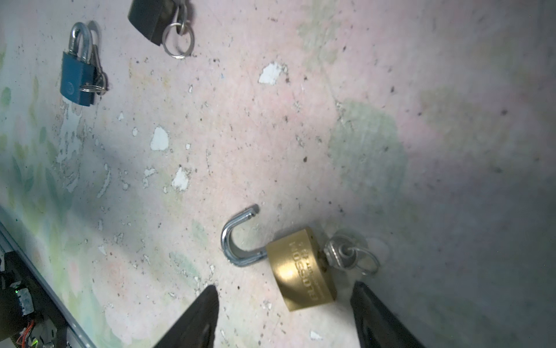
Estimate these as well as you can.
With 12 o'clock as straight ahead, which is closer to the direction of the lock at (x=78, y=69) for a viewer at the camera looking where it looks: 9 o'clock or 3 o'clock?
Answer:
9 o'clock
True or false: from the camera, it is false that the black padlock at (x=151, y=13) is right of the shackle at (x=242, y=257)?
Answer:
true
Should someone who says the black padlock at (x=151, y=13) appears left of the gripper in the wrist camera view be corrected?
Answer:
no
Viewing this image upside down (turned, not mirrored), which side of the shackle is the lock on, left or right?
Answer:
right
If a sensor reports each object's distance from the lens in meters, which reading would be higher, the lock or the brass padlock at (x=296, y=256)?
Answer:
the lock
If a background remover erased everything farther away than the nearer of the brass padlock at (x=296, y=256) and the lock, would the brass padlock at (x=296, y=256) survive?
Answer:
yes
